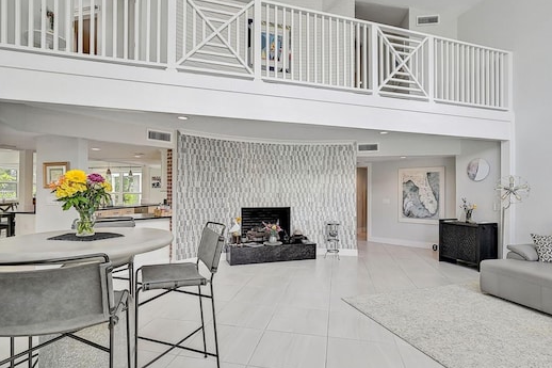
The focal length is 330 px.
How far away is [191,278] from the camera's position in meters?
2.20

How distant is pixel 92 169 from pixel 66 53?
9575 mm

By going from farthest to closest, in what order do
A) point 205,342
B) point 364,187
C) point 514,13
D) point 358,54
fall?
1. point 364,187
2. point 514,13
3. point 358,54
4. point 205,342

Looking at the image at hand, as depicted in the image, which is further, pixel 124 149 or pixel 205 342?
pixel 124 149

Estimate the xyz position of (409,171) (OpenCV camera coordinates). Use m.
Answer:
(3.31, -0.31, 8.17)

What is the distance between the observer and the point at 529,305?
3738 mm

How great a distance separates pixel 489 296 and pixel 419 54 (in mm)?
4873

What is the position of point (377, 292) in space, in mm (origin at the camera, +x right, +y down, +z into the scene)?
(1343, 1437, 4329)

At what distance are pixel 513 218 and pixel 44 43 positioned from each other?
683 centimetres

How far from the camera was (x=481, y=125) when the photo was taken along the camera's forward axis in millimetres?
5241

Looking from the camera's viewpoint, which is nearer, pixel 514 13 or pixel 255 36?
pixel 255 36

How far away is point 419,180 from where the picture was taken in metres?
8.01

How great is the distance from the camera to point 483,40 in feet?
20.7

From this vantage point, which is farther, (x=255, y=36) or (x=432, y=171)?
(x=432, y=171)

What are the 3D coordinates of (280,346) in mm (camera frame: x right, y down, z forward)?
(41, 1387, 2789)

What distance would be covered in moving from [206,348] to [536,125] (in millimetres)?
5720

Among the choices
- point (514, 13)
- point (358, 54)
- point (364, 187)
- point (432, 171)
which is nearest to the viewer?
point (358, 54)

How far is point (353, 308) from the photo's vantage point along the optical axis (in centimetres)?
373

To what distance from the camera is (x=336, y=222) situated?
276 inches

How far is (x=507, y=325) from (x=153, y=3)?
21.5 ft

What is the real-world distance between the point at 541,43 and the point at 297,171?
454 centimetres

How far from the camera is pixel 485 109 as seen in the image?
5297mm

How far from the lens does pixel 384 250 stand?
757 cm
